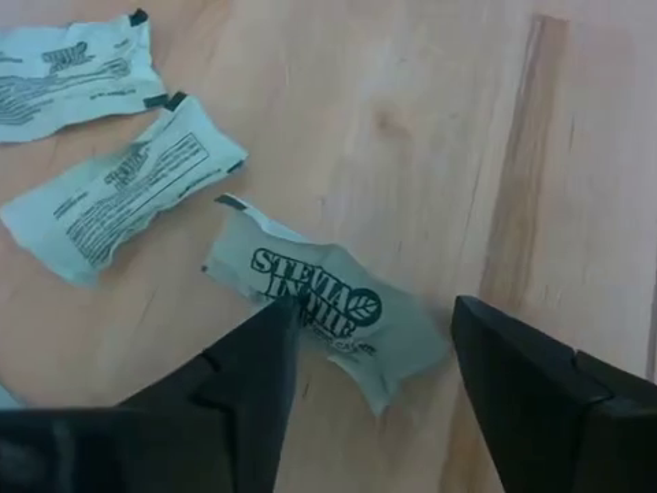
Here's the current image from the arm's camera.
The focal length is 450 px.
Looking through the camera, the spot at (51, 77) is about 12.5 centimetres away.
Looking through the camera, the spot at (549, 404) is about 6.9 centimetres away.
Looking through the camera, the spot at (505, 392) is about 8.3 centimetres away.
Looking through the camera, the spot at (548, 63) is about 12.6 centimetres away.
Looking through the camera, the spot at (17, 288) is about 11.5 centimetres away.
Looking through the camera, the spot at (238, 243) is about 11.0 centimetres away.
